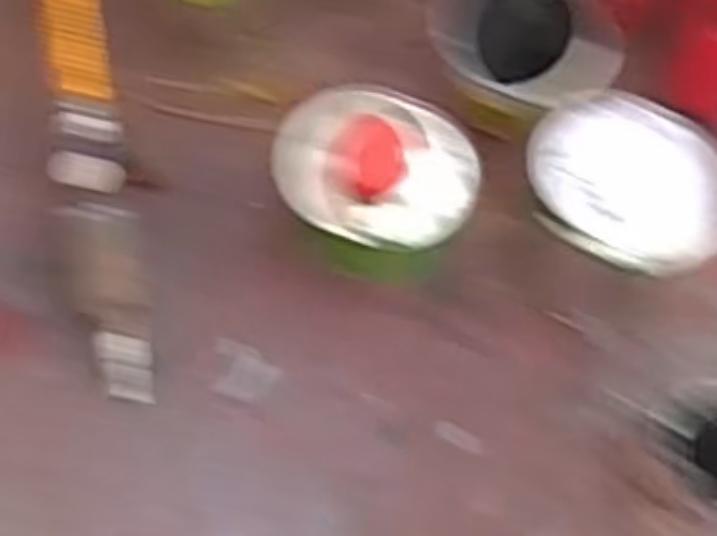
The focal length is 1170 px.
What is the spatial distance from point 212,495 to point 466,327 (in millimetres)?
182

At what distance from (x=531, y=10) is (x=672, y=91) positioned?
0.389 ft

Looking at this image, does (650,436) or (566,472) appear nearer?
(650,436)

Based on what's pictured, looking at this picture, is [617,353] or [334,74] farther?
[334,74]

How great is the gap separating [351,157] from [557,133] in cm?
12.2

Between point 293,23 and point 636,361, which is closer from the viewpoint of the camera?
point 636,361

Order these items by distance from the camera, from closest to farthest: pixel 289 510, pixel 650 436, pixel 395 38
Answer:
pixel 650 436 < pixel 289 510 < pixel 395 38

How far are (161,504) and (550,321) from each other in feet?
0.839

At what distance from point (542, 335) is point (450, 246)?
0.258ft

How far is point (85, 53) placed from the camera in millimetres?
711

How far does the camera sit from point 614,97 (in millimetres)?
671

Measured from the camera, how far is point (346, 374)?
0.701 metres

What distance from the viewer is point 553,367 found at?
718 mm

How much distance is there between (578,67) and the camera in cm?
71.7

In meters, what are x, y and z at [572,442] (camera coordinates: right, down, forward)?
(0.126, 0.102, 0.698)

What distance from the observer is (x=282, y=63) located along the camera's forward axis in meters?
0.807

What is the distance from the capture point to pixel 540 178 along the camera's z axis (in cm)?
64.2

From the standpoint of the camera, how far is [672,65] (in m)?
0.771

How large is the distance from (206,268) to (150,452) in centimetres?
11.1

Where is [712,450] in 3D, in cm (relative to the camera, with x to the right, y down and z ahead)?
(18.0, 9.2, 60.2)

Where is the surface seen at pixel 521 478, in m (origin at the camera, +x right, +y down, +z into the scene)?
(0.095, 0.122, 0.692)

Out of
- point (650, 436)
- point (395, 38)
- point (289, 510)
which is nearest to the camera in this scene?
point (650, 436)

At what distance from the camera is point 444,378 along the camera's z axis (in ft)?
2.338
